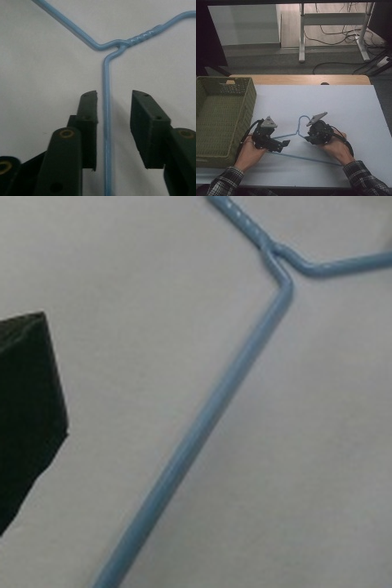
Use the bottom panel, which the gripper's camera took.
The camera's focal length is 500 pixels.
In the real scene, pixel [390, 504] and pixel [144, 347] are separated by 0.09m, point to point.
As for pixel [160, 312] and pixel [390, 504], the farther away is pixel [160, 312].
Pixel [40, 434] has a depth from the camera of 0.09m.
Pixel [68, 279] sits 0.18m from the camera.
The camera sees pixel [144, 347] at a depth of 0.17m.
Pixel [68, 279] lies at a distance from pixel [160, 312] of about 0.03m.
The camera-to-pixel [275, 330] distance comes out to 0.17m.
